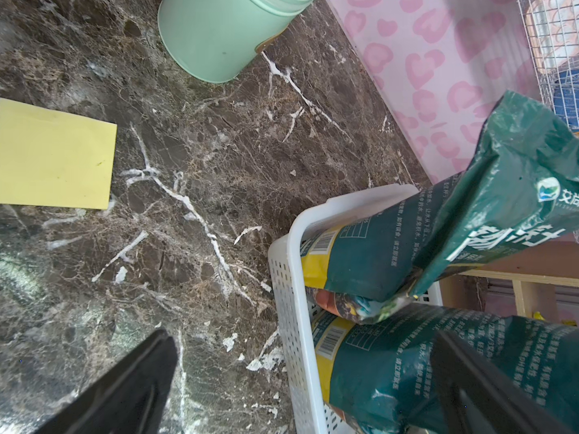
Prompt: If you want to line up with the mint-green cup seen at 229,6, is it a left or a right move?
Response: left

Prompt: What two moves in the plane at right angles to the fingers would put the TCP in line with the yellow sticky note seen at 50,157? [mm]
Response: left: 214 and up: 7

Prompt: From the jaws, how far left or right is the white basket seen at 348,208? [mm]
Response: right: 51

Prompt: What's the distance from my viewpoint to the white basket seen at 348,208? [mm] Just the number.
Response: 306

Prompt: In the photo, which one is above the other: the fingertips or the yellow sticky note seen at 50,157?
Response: the yellow sticky note seen at 50,157

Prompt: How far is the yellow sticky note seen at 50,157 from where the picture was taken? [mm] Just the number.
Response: 231

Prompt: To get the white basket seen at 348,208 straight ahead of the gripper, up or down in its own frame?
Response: down

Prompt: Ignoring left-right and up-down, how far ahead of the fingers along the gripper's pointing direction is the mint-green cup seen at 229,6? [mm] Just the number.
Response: 208

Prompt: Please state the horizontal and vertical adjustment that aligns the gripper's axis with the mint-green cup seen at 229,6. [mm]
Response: left: 62 and up: 113

